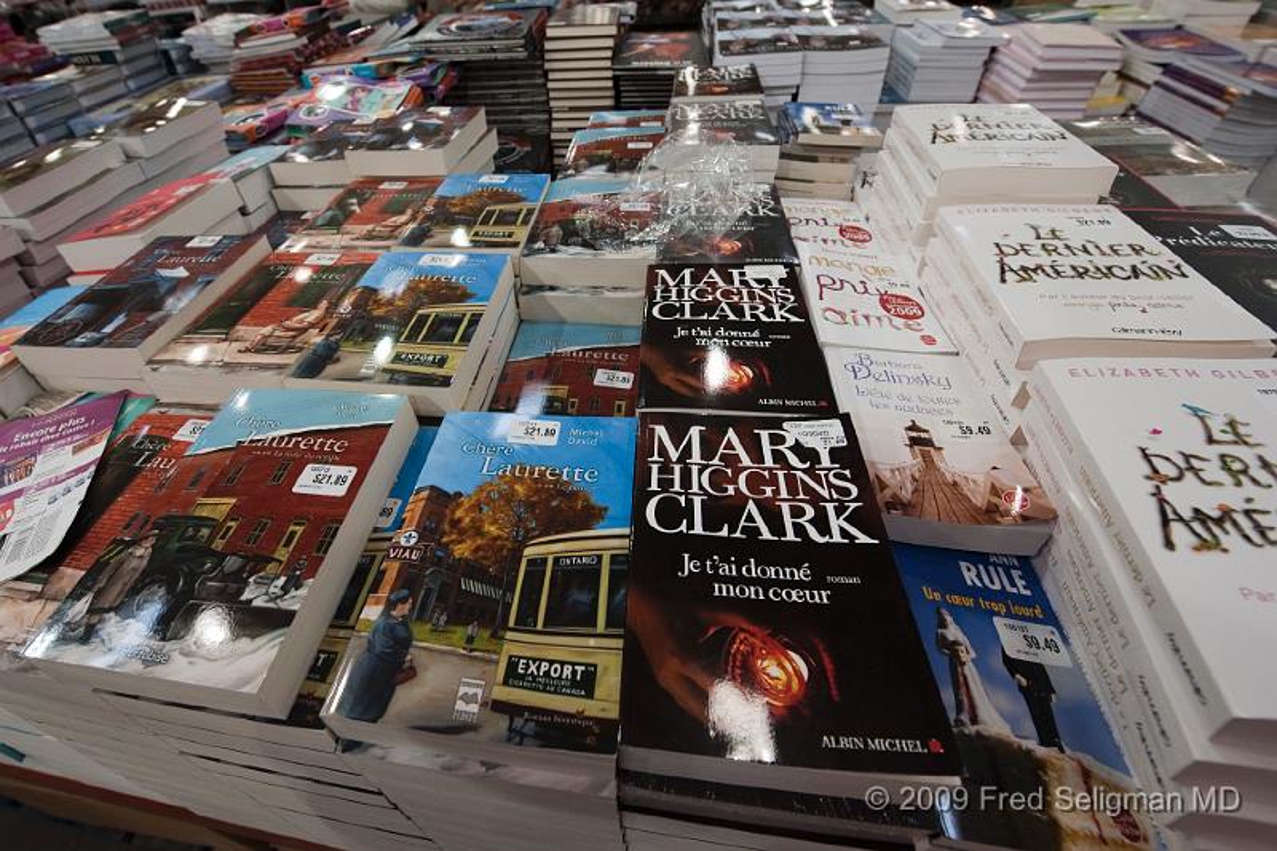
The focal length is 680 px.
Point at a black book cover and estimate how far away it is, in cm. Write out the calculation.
Location: (771, 610)
Edges: (698, 415), (835, 792)
Span in the image = sqrt((835 - 698)^2 + (792 - 415)^2) = 401 px
Real span: about 19.4 cm
Depth = focal length * real span / span in the image = 680 * 19.4 / 401 = 32.9 cm
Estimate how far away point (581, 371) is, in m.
0.561
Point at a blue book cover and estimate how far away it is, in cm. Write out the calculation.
Location: (502, 591)
Edges: (441, 732), (578, 419)
Span in the image = sqrt((578 - 441)^2 + (732 - 419)^2) = 342 px
Real span: about 17.7 cm
Depth = focal length * real span / span in the image = 680 * 17.7 / 342 = 35.2 cm
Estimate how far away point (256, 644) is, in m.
0.334
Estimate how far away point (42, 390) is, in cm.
55.4
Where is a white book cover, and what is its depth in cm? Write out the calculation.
Location: (939, 452)
Edges: (834, 347), (1028, 554)
Span in the image = sqrt((1028 - 834)^2 + (554 - 347)^2) = 284 px
Real span: about 18.0 cm
Depth = focal length * real span / span in the image = 680 * 18.0 / 284 = 43.1 cm
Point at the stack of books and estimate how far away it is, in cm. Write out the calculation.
Location: (976, 165)
Edges: (864, 193), (1106, 158)
Span in the image = sqrt((1106 - 864)^2 + (193 - 158)^2) = 245 px
Real span: about 21.2 cm
Depth = focal length * real span / span in the image = 680 * 21.2 / 245 = 58.8 cm
